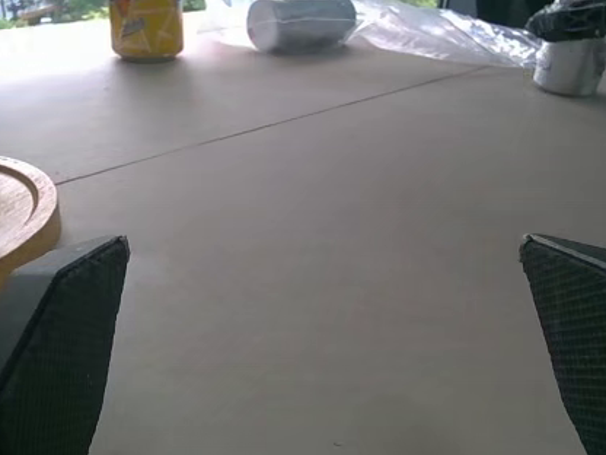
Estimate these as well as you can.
Q1. Could you estimate how far the silver can at 571,63 is from the camera, in centimetres?
A1. 48.8 cm

Q2. Could you estimate how far the point at 305,48 is from the camera, in centimetres?
A2. 58.5 cm

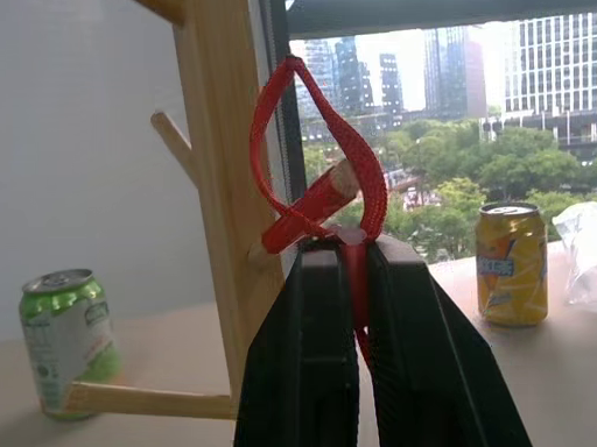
Q3. Could you estimate how far the point at 521,291 is from the camera, in centimetres?
A3. 42.7 cm

Q4. Could you estimate how far the point at 582,349 is from the camera, in centimetres?
A4. 38.1 cm

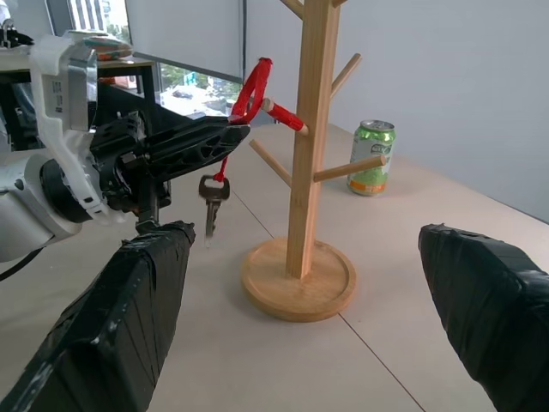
Q5. Could you estimate how far the angled peg at 282,115 is from the camera, in centimetres?
A5. 25.5 cm

Q6. Could you estimate how far the point at 129,168 is from the camera, in centimetres?
A6. 23.3 cm

